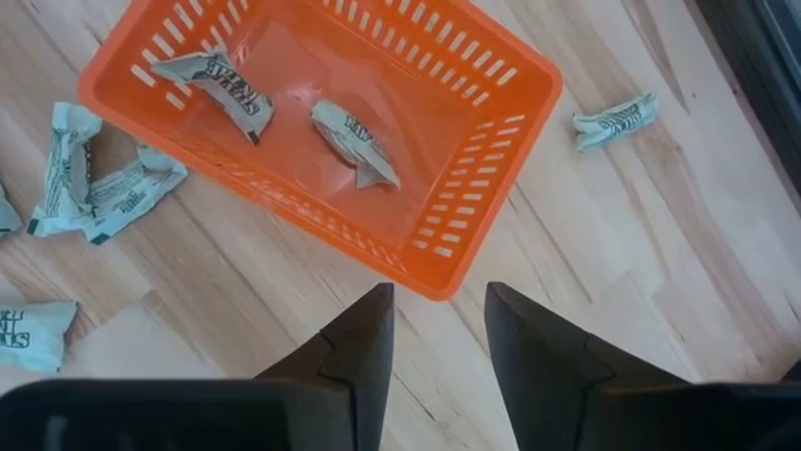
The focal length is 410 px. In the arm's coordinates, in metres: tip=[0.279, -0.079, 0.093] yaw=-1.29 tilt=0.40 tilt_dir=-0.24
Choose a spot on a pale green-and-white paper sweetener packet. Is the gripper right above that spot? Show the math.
Pale green-and-white paper sweetener packet: pixel (34, 323)
Going straight down, the gripper lands at: (398, 271)
Gap right in the picture ≈ -0.153 m
Gap up in the picture ≈ -0.025 m
Picture right, in the arm's axes = (cos(yaw), sin(yaw)) = (cos(-1.29), sin(-1.29)) = (0.277, -0.961)
Picture up, in the arm's axes = (-sin(yaw), cos(yaw)) = (0.961, 0.277)
Move = gap right * picture right + gap up * picture up = -0.153 * (0.277, -0.961) + (-0.025) * (0.961, 0.277) = (-0.066, 0.140) m
Goal = tip + move = (0.279, -0.079) + (-0.066, 0.140) = (0.213, 0.061) m
Length of the move = sqrt((-0.066)^2 + 0.140^2) = 0.155 m
Lined up (within 0.02 m)? 0.155 >= 0.02, so no
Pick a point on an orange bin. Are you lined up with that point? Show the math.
Orange bin: pixel (421, 67)
Going straight down, the gripper lands at: (398, 271)
Gap right in the picture ≈ 0.020 m
Gap up in the picture ≈ 0.100 m
Picture right, in the arm's axes = (cos(yaw), sin(yaw)) = (cos(-1.29), sin(-1.29)) = (0.277, -0.961)
Picture up, in the arm's axes = (-sin(yaw), cos(yaw)) = (0.961, 0.277)
Move = gap right * picture right + gap up * picture up = 0.020 * (0.277, -0.961) + 0.100 * (0.961, 0.277) = (0.102, 0.008) m
Goal = tip + move = (0.279, -0.079) + (0.102, 0.008) = (0.381, -0.071) m
Length of the move = sqrt(0.102^2 + 0.008^2) = 0.102 m
Lined up (within 0.02 m)? 0.102 >= 0.02, so no
